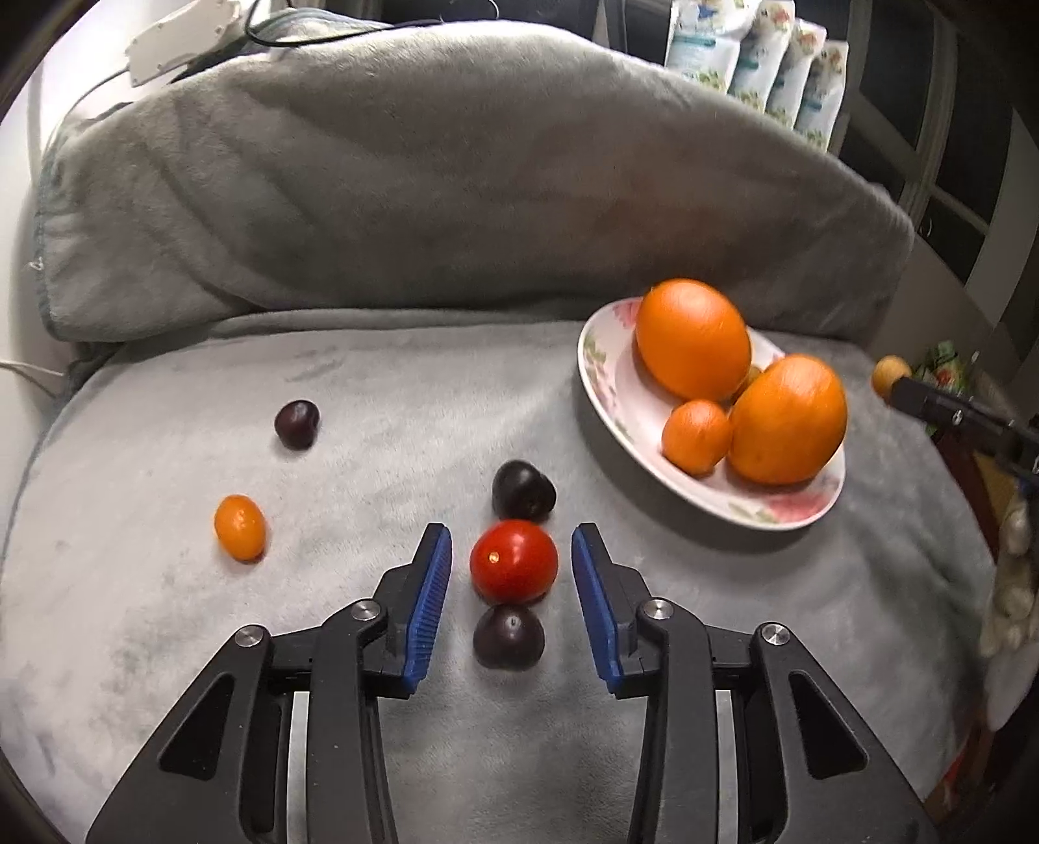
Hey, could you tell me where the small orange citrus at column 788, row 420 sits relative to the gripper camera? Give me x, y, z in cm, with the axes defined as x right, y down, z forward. [12.5, -0.5, 14.9]
